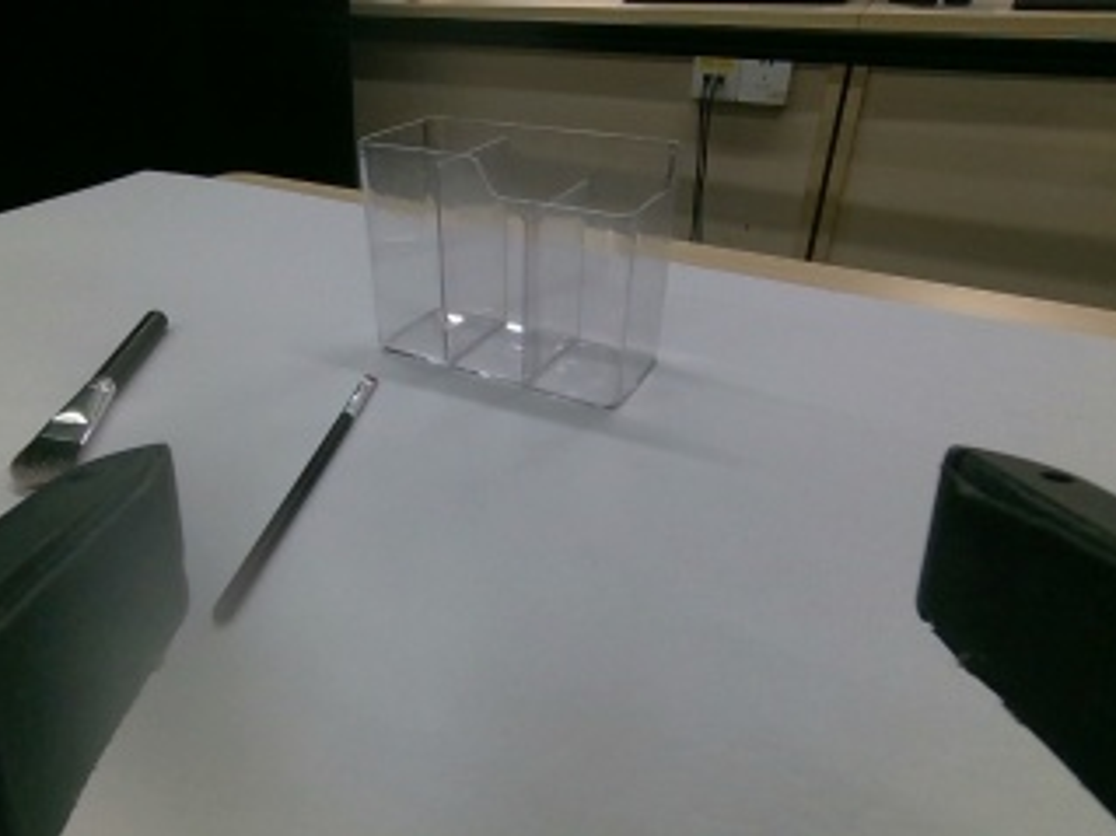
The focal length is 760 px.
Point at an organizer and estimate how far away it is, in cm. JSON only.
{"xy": [516, 211], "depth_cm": 29.7}
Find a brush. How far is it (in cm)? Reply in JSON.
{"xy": [54, 452], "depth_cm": 29.1}
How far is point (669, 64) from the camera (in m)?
1.420
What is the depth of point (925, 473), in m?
0.281
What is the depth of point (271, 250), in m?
0.500
